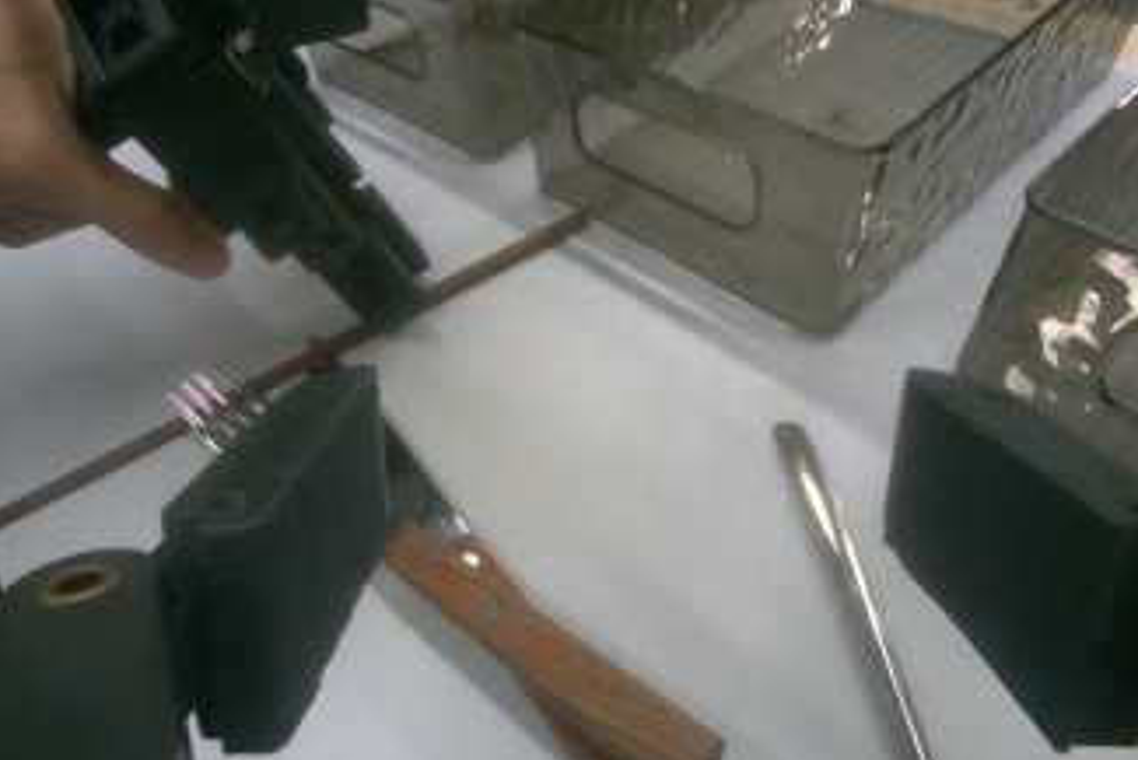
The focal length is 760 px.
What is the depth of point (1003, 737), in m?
0.177
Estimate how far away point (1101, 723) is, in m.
0.071
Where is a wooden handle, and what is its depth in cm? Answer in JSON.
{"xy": [646, 737], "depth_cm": 16.2}
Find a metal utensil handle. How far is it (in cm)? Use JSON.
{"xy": [793, 436], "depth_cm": 23.7}
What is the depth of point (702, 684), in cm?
19.1
